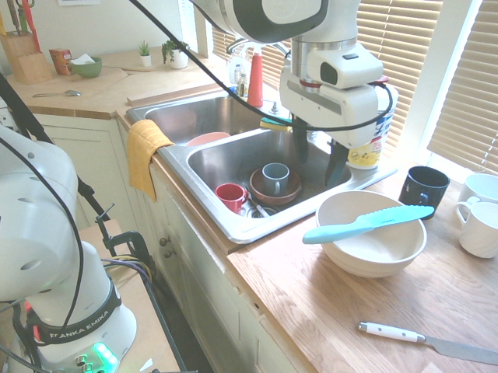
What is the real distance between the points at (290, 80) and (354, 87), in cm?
14.8
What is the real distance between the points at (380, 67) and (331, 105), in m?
0.075
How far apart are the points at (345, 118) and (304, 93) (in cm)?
10.1
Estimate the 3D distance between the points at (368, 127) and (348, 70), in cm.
7.9
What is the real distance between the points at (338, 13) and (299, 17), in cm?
6.5
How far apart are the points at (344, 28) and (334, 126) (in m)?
0.120
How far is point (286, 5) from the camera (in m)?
0.319
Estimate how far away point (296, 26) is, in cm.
33.3
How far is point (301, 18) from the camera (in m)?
0.330
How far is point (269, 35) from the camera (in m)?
0.337
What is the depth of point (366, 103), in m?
0.376
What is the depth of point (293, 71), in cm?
43.4
